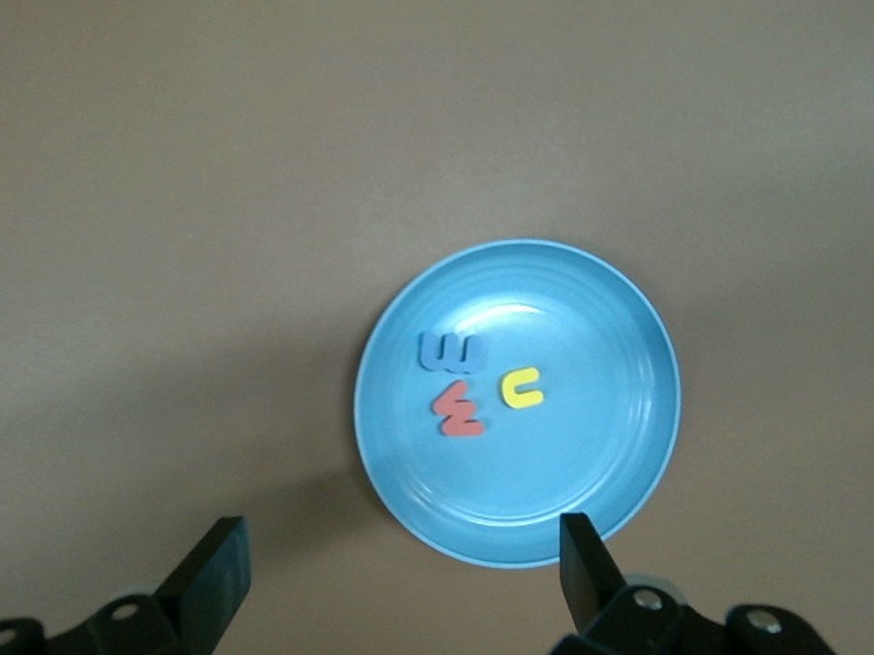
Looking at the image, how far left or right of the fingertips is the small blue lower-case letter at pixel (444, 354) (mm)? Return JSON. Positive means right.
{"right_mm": 15}
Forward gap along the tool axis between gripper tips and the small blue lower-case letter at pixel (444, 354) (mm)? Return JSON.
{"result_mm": 160}
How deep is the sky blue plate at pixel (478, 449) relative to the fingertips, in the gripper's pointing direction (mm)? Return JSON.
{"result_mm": 163}
